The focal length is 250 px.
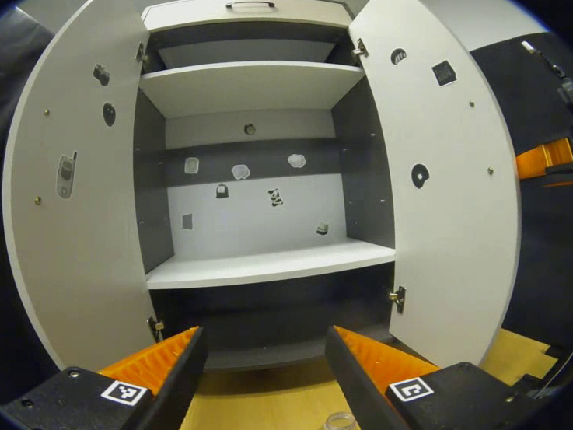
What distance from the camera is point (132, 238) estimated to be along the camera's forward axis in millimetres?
317

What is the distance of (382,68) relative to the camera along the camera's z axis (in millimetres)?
369

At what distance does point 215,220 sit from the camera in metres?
0.635

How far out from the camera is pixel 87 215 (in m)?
0.205

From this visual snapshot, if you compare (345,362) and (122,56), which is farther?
(122,56)

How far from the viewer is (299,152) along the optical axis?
676mm

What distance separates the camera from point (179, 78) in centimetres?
40.4

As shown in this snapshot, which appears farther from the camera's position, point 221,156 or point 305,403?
point 221,156

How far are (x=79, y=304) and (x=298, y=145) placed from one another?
0.648 m

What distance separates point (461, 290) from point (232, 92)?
63.1cm

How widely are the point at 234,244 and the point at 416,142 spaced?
51.2 centimetres

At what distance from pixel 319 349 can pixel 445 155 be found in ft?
1.415

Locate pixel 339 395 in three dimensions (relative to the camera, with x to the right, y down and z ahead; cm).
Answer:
(12.4, 42.7, 38.4)

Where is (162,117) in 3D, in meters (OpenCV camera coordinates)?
(-0.333, -0.312, 0.575)

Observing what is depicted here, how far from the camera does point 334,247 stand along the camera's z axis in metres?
0.565

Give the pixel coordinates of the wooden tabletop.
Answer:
(249,412)

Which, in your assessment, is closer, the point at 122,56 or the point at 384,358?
the point at 384,358

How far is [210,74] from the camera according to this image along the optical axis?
16.31 inches

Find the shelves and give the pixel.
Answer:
(267, 261)
